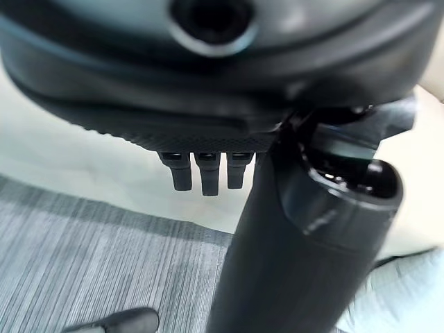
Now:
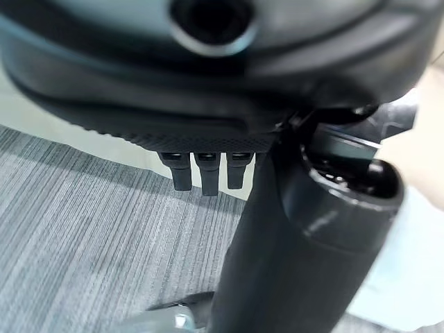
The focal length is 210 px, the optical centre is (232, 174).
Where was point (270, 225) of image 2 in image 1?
on the gripper
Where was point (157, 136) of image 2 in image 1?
on the gripper
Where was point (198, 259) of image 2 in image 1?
hidden
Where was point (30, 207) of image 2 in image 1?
[69, 270]
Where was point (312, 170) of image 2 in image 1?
on the gripper
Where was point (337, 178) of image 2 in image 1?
on the gripper
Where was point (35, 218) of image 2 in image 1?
[76, 282]
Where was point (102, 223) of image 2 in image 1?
[144, 278]
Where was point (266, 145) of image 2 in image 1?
on the gripper
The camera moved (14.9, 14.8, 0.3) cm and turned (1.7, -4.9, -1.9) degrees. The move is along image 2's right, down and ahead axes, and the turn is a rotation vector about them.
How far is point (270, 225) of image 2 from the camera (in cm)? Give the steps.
In image 1: it moves with the camera, so can't triangulate
Estimated depth ≈ 6.9 cm
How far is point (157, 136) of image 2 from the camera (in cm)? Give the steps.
In image 1: it moves with the camera, so can't triangulate
Estimated depth ≈ 7.2 cm
